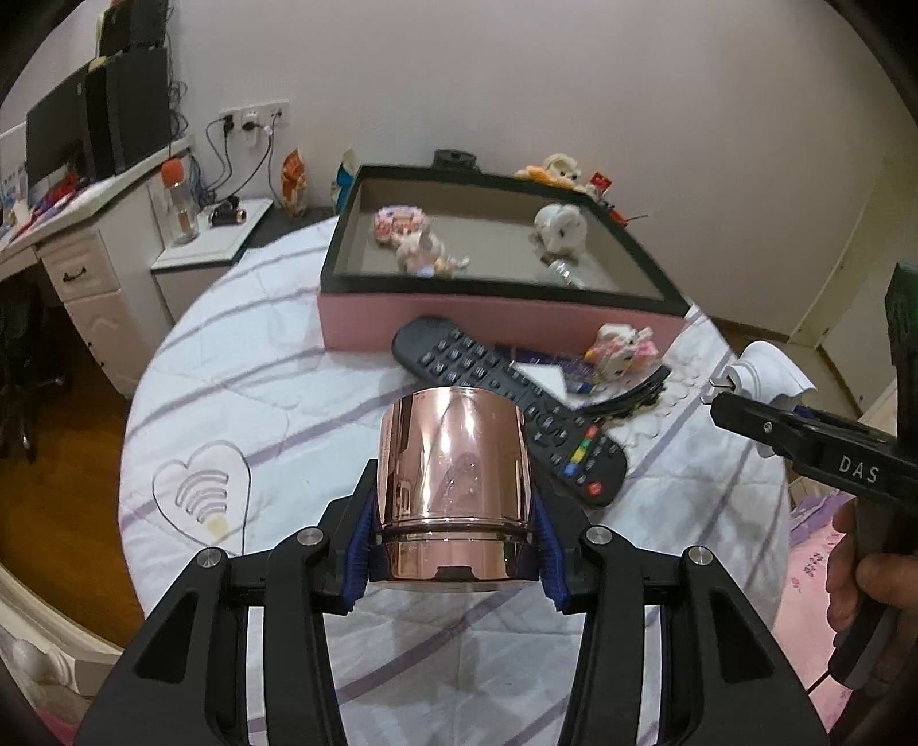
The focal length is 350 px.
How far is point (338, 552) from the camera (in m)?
0.071
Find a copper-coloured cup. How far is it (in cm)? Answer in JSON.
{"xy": [454, 496], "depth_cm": 8.1}
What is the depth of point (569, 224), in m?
0.324
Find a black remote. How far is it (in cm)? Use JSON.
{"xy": [566, 441], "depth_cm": 17.3}
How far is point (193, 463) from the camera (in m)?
0.155
